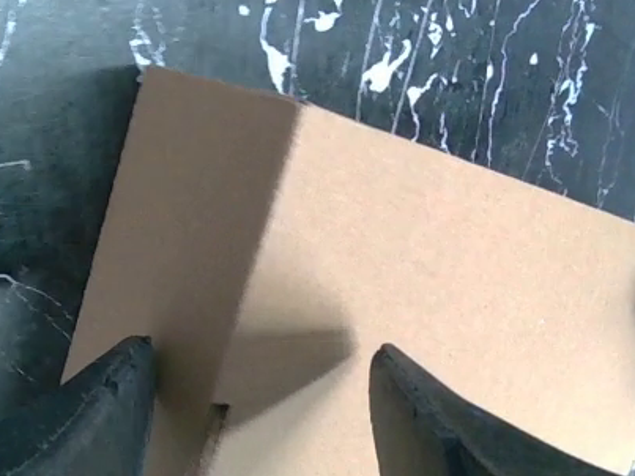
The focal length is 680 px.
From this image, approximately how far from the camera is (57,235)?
0.541 ft

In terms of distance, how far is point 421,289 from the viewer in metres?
0.164

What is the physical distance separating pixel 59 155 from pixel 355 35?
0.096 metres

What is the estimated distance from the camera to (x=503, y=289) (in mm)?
189

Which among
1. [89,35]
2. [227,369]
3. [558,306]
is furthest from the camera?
[558,306]

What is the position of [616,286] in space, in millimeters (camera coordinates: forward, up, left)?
(237, -17, -101)

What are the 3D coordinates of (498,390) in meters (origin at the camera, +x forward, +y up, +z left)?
(0.204, -0.045, -0.053)

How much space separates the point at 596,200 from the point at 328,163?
0.251m

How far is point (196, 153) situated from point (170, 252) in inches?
0.88

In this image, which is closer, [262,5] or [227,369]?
[227,369]

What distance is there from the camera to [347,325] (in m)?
0.150

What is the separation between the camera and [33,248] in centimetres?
16.2

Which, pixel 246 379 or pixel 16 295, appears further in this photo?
pixel 16 295

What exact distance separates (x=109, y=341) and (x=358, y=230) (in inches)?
2.67

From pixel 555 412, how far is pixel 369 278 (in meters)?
0.121

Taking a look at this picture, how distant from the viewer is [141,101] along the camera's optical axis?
0.166 metres

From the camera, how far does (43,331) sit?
0.559ft

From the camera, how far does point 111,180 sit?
17.0 cm

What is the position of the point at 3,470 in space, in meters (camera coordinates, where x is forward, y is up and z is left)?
(0.073, -0.026, 0.035)

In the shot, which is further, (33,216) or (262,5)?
(262,5)

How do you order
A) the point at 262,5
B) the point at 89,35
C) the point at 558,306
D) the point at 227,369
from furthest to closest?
the point at 558,306 → the point at 262,5 → the point at 89,35 → the point at 227,369

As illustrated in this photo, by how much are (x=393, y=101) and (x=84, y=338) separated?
0.123 metres

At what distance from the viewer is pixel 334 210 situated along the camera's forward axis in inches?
5.41
